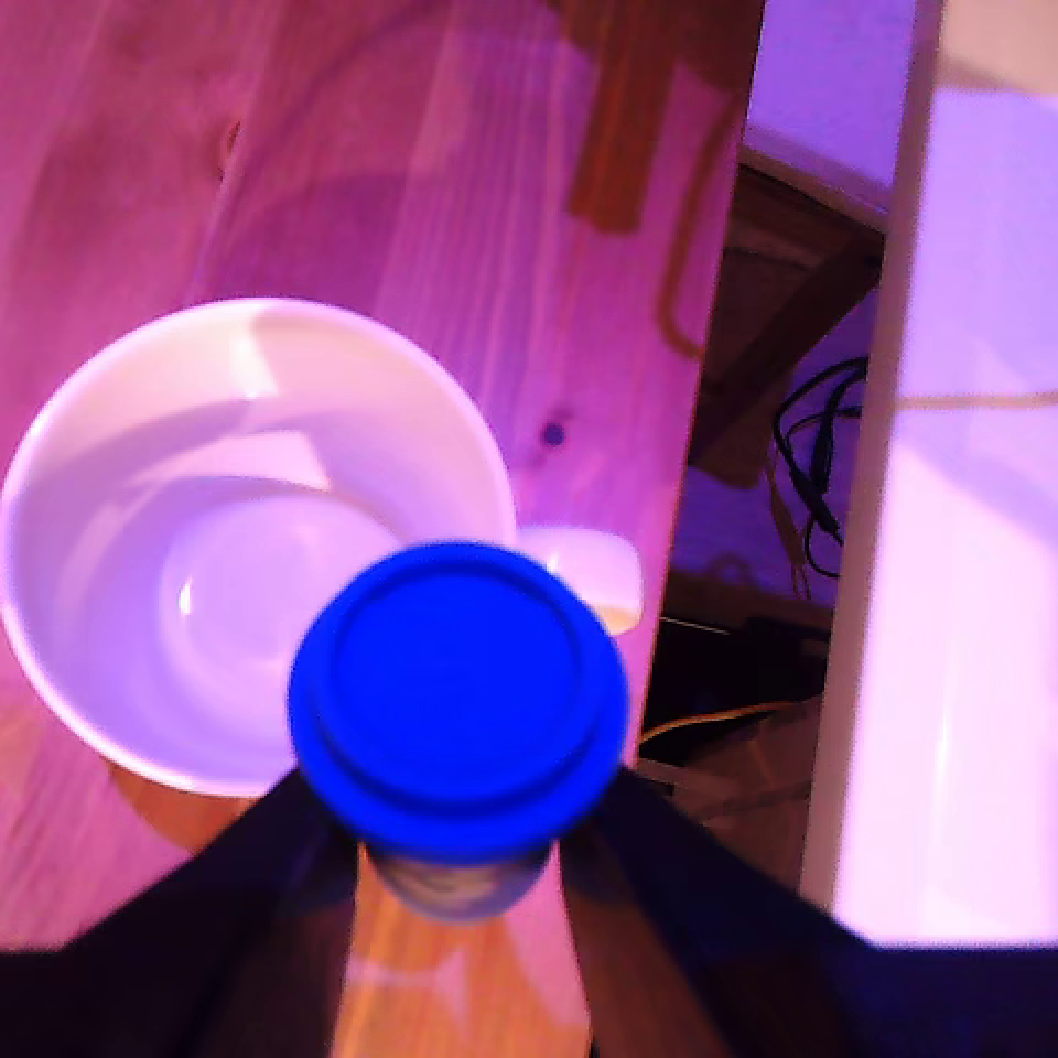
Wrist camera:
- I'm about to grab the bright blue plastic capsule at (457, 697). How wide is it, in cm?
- 2.7 cm.
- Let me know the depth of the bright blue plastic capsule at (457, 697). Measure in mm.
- 83 mm.
